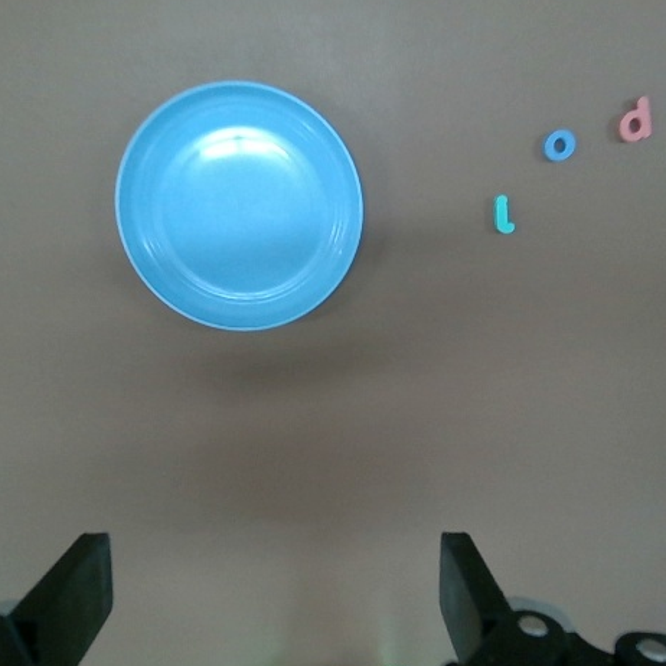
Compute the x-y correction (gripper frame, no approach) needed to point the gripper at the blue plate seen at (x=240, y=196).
Go 5.1 centimetres to the left and 14.9 centimetres up.
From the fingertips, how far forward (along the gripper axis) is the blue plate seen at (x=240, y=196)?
Estimated 31.3 centimetres.
